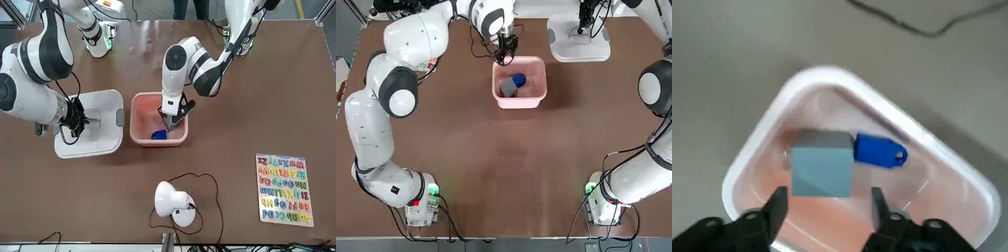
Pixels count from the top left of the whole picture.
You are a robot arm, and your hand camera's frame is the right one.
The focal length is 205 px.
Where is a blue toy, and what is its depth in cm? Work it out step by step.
Pixel: (881, 151)
Edges: (877, 166), (883, 137)
Span in pixels = √((883 - 877)² + (166 - 137)²) = 30 px
Actual span ≈ 5.1 cm
Depth = focal length × actual span / span in pixels = 205 × 5.1 / 30 = 34.9 cm
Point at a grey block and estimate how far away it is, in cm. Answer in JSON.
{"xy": [821, 163], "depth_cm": 27.9}
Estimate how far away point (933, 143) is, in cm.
23.9
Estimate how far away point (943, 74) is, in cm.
36.6
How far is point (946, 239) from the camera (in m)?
0.086
